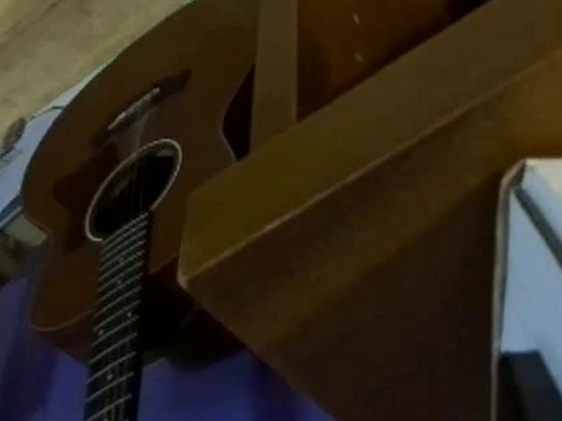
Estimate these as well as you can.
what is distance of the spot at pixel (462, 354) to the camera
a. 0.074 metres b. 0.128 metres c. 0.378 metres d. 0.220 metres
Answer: d
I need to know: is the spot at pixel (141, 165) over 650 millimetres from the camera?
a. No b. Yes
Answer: b
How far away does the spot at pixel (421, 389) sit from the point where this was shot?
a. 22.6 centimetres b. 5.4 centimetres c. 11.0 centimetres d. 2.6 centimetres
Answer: a
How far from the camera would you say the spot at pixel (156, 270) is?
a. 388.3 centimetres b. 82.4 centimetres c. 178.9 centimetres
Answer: b
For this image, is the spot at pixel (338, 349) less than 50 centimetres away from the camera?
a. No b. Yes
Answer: b
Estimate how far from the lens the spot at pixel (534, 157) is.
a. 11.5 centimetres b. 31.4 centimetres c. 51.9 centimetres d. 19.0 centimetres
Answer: d
